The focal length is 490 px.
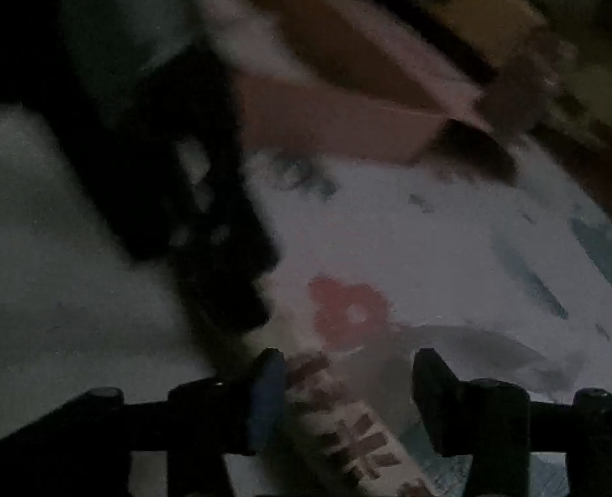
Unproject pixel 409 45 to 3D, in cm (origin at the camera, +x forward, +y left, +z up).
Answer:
(88.8, -19.6, 39.9)

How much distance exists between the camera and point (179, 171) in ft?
0.463

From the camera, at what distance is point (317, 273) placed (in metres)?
0.273

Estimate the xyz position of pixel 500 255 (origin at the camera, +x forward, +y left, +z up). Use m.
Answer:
(0.411, -0.172, -0.006)

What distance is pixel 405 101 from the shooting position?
0.447 metres

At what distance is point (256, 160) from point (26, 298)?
188mm

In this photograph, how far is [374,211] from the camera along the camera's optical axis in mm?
354

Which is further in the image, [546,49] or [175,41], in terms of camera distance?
[546,49]

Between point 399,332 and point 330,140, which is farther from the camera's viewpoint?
point 330,140

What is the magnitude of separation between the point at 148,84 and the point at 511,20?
1130 mm

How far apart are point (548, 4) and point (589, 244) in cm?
81.9

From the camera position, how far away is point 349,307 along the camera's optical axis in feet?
0.871

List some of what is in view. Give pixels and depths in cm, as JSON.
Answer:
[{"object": "printed roll", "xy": [347, 443], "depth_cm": 17.3}]

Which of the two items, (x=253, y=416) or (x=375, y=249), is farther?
(x=375, y=249)

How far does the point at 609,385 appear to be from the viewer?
0.342 m

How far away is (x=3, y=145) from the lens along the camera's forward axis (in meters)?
0.220

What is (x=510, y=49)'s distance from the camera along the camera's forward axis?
1.038 metres

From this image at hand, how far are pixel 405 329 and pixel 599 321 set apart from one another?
0.279 metres
